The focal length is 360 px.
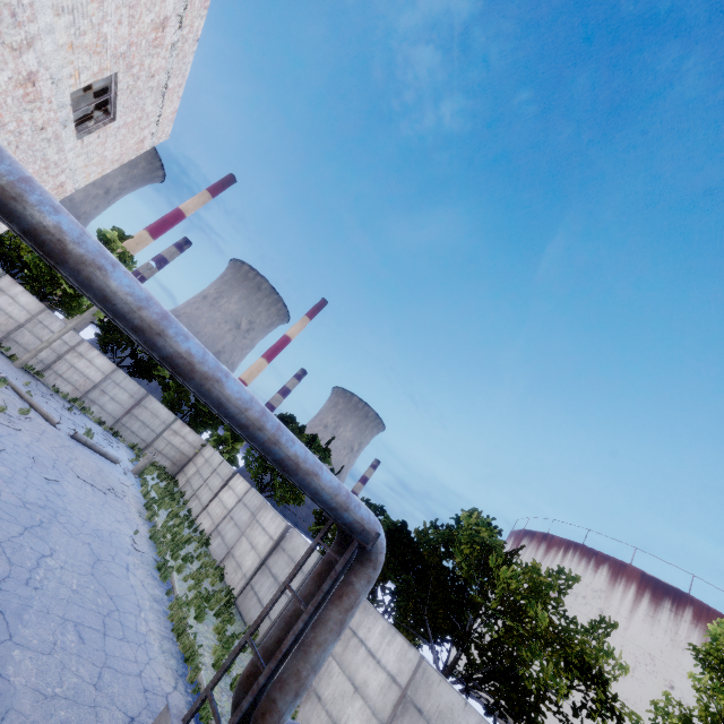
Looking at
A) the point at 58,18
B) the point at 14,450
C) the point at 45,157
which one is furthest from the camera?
the point at 14,450

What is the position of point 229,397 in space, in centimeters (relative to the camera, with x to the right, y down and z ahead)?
(-202, 54, 551)

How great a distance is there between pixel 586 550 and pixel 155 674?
76355 mm

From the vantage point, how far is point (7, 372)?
2031 cm

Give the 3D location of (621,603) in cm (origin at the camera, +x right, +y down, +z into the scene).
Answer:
(4054, 3772, 5653)

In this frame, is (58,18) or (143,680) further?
(143,680)

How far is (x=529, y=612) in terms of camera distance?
11633 mm

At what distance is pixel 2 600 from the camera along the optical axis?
22.2 feet

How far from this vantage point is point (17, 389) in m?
18.2

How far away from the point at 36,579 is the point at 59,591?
54cm

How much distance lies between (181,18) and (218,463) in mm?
24416

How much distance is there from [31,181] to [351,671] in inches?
534

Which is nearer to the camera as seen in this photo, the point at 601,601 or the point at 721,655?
the point at 721,655

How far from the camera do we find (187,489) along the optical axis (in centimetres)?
2669

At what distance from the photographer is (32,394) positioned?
66.6 ft

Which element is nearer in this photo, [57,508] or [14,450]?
[57,508]

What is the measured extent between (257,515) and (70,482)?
27.5 feet

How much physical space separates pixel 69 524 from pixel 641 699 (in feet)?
240

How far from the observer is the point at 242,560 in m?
17.2

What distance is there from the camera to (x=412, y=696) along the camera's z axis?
936 cm

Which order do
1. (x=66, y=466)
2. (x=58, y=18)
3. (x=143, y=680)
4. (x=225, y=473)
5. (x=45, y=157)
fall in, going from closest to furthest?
(x=58, y=18) → (x=143, y=680) → (x=45, y=157) → (x=66, y=466) → (x=225, y=473)

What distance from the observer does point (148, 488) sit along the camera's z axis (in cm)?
2152

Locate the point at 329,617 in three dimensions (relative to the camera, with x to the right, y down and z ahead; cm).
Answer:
(-62, 488, 692)
